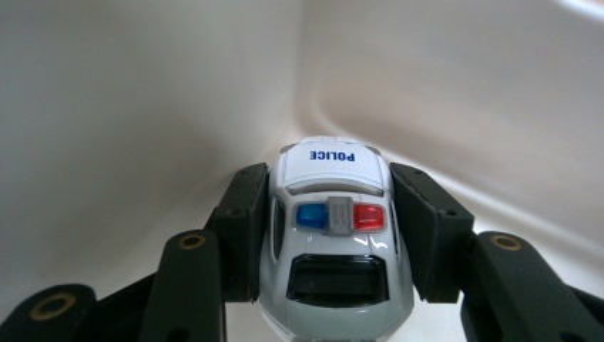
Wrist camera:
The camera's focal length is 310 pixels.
> What distance is the spot at (459, 154) from the camera at? (Unit: inches) A rough figure will do.
5
> The spot at (477, 60) is how far from the camera? (Unit: inches) A rough figure will do.
5
> Could you work out the distance between the spot at (594, 231) and the spot at (439, 244)? (Unit: inches) A rough figure will do.
4
